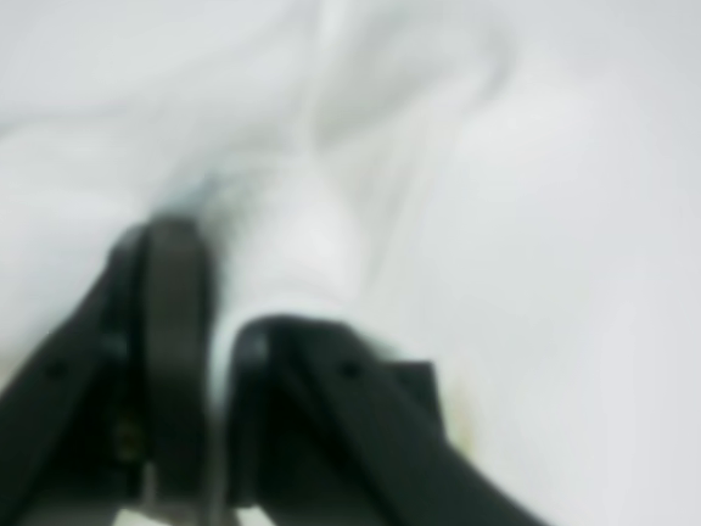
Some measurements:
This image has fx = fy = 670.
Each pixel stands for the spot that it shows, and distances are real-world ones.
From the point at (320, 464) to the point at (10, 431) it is 36 mm.
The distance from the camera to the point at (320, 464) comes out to 79 mm.
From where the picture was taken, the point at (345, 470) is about 73 mm away.
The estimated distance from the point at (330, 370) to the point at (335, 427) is 12 mm.
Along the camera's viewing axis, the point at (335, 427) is 75 mm out.
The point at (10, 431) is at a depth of 67 mm.
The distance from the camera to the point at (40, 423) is 69 mm.
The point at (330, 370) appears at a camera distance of 86 mm.
